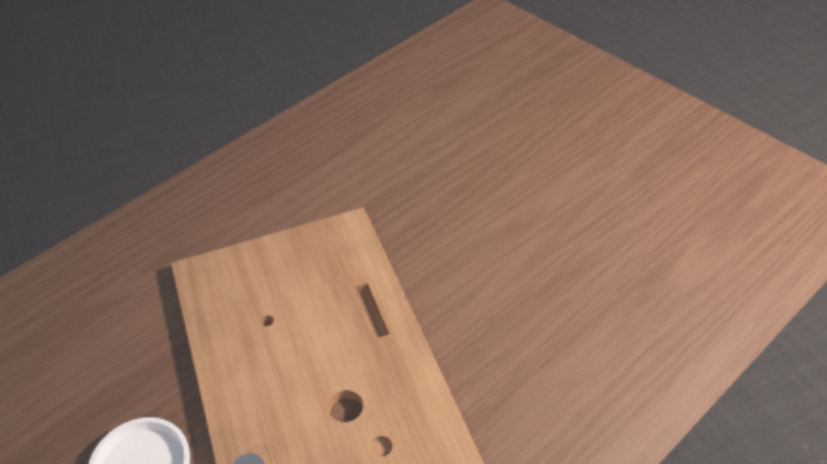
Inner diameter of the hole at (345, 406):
0.8 inches
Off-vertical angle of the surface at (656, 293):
90°
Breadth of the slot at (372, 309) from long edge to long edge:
0.3 inches
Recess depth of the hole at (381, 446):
0.2 inches
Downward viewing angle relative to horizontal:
48°
